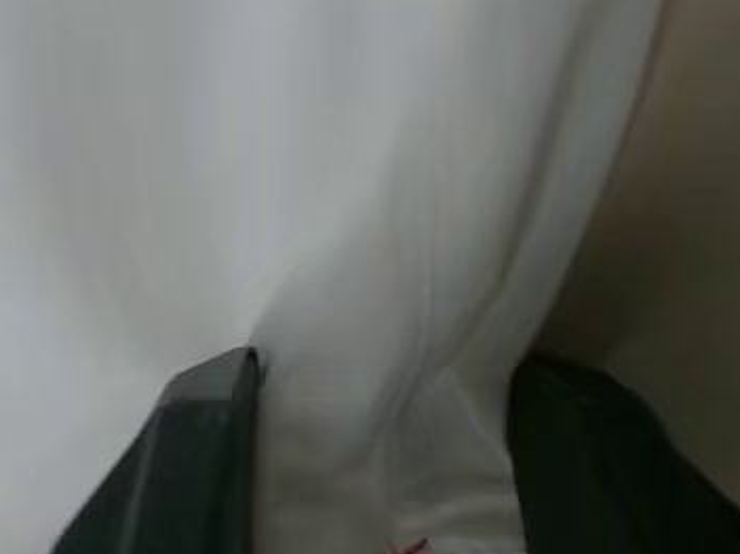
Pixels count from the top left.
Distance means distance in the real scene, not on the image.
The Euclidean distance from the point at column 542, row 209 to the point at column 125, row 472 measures 48 millimetres.
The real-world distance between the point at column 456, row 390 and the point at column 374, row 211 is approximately 21 millimetres.
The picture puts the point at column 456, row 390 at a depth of 91 millimetres.
